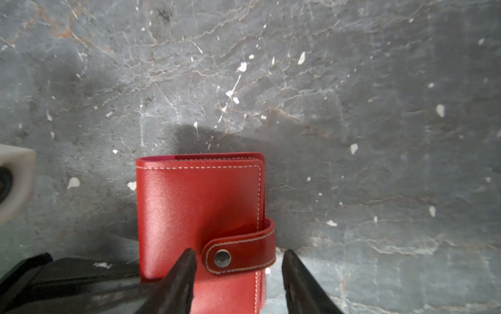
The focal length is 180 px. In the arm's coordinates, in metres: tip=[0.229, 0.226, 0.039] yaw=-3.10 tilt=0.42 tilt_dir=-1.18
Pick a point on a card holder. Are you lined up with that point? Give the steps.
Card holder: pixel (197, 204)
Spot straight below the gripper: (237, 257)
Offset right in the image ≈ -0.023 m
Offset up in the image ≈ 0.026 m
Image right, in the arm's axes = (cos(yaw), sin(yaw)) = (cos(-3.10), sin(-3.10)) = (-0.999, -0.042)
Image up, in the arm's axes = (-sin(yaw), cos(yaw)) = (0.042, -0.999)
Move = offset right × image right + offset up × image up = -0.023 × (-0.999, -0.042) + 0.026 × (0.042, -0.999) = (0.024, -0.025) m
Target = tip + move = (0.229, 0.226) + (0.024, -0.025) = (0.253, 0.201) m
Length of the move = √(0.024² + (-0.025)²) = 0.035 m
Lined up (within 0.02 m)? 0.035 ≥ 0.02, so no
